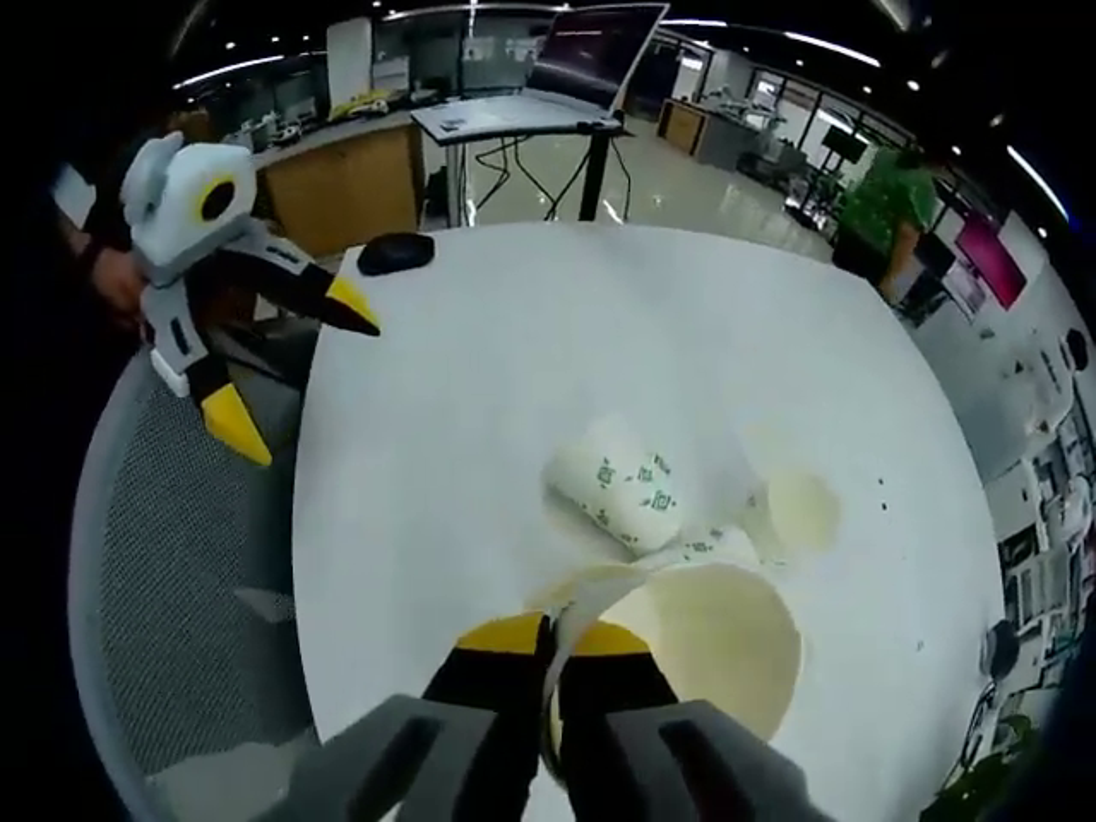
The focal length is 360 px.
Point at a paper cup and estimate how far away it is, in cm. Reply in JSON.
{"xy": [619, 480], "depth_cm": 20.5}
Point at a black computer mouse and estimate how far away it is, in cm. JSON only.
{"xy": [389, 252], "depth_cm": 35.4}
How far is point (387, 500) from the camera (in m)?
0.24
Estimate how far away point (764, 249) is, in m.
0.52
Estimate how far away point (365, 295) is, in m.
0.35
